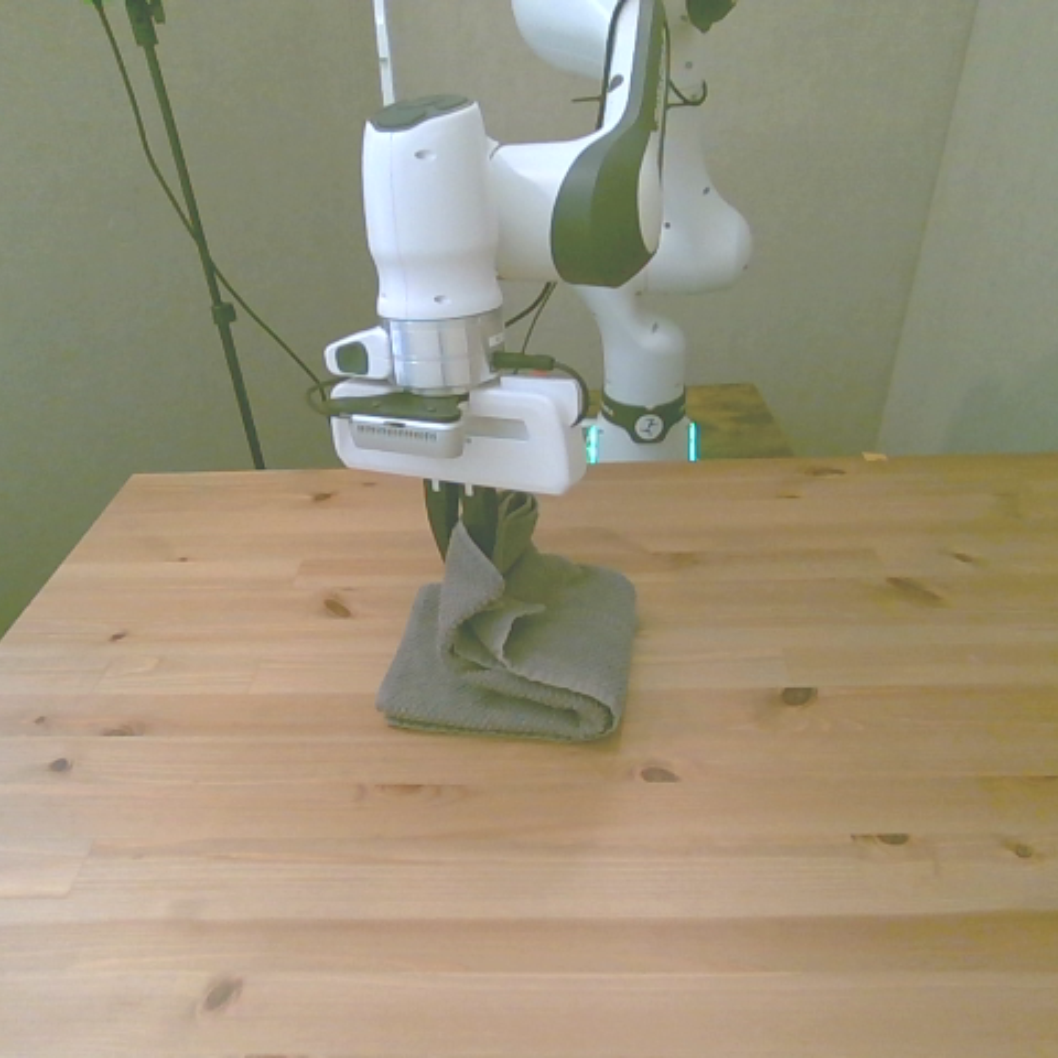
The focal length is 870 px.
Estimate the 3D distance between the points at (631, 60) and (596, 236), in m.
0.153
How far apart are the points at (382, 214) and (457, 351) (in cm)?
9.7
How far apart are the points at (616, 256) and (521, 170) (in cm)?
8.8
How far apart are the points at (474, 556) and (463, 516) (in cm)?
4.4
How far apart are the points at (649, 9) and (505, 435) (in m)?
0.336
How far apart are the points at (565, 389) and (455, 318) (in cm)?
8.7
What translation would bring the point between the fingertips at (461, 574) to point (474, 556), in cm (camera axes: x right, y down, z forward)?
1.1, -1.5, -1.0
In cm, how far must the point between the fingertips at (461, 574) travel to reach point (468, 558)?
2.5
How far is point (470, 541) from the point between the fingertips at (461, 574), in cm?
4.0
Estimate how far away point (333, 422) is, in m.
0.666
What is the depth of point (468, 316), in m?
0.575
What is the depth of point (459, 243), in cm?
55.1
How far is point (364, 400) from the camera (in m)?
0.652
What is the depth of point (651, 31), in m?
0.630
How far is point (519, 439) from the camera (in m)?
0.602
